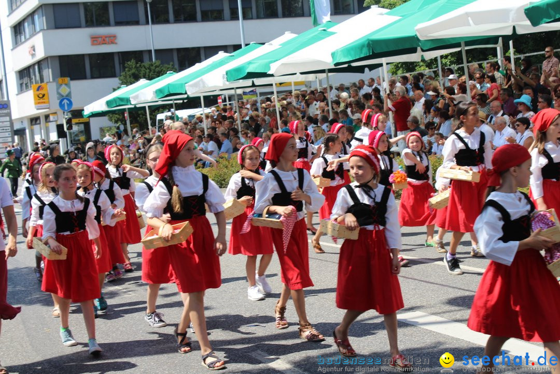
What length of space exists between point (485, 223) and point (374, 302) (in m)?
1.17

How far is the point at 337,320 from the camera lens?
6.63m

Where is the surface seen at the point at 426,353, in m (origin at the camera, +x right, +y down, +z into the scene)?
(1.18, 1.34, 5.42)

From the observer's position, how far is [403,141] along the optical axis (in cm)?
1644

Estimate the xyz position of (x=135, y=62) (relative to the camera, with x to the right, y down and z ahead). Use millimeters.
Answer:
(-10985, -9486, 51219)

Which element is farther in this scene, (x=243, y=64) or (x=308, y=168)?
(x=243, y=64)

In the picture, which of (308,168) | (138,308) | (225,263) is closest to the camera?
(138,308)

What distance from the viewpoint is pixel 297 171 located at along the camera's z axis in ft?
20.4

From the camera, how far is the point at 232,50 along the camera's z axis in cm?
5469

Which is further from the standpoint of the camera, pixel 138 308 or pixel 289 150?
pixel 138 308

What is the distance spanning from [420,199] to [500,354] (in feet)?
15.8

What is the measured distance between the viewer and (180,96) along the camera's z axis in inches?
1249

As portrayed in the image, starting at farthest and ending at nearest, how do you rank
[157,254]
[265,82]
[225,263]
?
[265,82], [225,263], [157,254]

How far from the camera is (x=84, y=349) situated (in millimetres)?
6520

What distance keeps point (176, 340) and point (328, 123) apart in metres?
12.2

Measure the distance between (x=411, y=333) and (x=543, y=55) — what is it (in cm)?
2099

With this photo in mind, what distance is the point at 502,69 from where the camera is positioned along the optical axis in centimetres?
1784

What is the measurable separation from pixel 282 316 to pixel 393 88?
1446 cm

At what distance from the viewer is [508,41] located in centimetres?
2484

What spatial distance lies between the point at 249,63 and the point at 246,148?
30.1ft

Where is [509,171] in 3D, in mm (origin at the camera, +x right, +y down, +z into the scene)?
(1500, -100, 4391)

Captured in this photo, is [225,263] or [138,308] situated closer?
[138,308]

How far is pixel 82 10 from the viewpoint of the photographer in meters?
53.0
